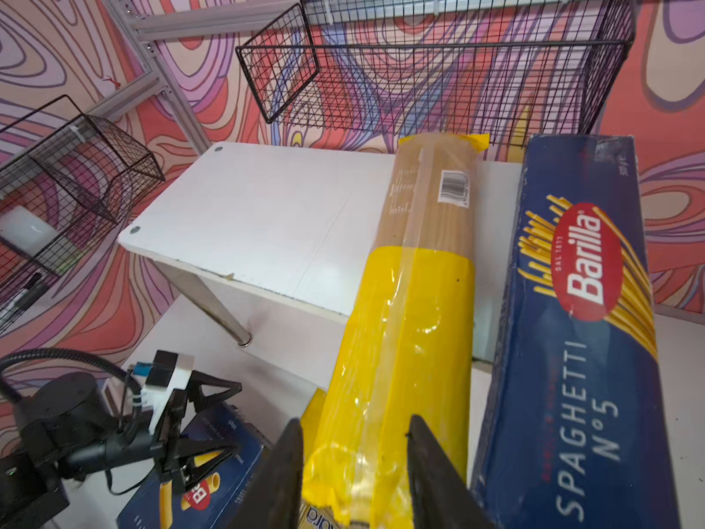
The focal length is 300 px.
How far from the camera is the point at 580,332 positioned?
147 millimetres

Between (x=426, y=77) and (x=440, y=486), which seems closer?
(x=440, y=486)

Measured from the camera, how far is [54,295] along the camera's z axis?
0.60 m

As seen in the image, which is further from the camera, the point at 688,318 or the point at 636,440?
the point at 688,318

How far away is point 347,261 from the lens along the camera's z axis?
262 millimetres

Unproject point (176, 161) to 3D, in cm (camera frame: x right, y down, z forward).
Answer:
(-44.7, -24.5, 74.8)

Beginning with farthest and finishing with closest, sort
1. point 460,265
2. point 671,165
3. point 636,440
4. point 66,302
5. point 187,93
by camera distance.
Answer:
point 187,93 → point 66,302 → point 671,165 → point 460,265 → point 636,440

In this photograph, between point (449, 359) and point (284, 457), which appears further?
point (449, 359)

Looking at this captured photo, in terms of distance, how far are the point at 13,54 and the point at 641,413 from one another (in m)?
0.85

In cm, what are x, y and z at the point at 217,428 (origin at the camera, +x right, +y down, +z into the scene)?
(-22.0, 24.9, 47.7)

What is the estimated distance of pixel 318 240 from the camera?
0.28 metres

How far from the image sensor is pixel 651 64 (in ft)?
1.11

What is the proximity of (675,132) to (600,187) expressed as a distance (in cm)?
30.9

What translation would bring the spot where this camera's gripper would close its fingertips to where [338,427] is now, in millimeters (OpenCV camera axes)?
(-6, 32, 65)

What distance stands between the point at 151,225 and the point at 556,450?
0.42 metres

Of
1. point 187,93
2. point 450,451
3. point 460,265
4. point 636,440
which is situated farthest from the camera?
point 187,93

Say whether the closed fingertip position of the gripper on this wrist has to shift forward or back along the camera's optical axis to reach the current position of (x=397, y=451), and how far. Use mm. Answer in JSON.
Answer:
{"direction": "forward", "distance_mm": 53}

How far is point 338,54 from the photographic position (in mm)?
487

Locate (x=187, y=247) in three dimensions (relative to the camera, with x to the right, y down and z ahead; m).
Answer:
(-0.178, -0.017, 0.316)

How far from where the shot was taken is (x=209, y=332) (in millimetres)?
679

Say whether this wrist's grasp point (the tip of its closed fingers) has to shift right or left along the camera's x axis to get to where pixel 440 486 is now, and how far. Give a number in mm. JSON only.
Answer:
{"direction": "right", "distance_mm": 21}

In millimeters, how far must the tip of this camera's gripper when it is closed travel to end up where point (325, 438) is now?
76

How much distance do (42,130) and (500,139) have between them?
0.80 metres

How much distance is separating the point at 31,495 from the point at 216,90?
0.69 m

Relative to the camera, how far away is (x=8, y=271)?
1.684 feet

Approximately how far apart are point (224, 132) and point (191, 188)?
16.68 inches

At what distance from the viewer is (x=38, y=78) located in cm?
50.8
